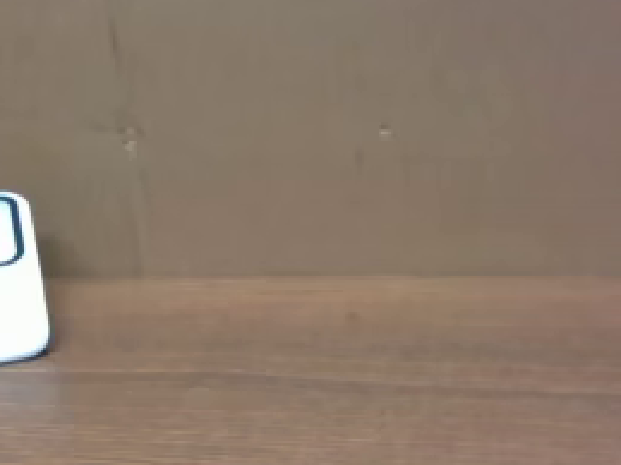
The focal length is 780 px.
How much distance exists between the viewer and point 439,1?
563 mm

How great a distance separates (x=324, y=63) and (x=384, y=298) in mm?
175

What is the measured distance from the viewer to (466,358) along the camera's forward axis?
512 mm

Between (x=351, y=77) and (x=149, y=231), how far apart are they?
0.647ft

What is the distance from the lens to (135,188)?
2.031ft

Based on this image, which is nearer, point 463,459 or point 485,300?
point 463,459

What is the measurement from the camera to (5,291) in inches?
19.33

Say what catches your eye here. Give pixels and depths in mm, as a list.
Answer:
- brown cardboard wall (346, 68): 581 mm

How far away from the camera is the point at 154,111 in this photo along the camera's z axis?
0.60 meters

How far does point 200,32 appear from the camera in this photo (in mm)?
575

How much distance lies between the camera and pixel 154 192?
2.036 ft

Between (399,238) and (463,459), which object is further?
(399,238)

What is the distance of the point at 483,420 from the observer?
447 mm

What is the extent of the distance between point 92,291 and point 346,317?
0.680 feet

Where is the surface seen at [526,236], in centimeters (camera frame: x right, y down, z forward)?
(15.4, 0.4, 61.9)

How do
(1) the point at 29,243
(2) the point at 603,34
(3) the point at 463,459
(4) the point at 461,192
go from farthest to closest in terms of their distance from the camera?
(4) the point at 461,192, (2) the point at 603,34, (1) the point at 29,243, (3) the point at 463,459

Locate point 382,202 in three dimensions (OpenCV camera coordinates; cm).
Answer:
(5.1, -2.2, 61.5)

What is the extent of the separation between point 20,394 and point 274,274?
241mm
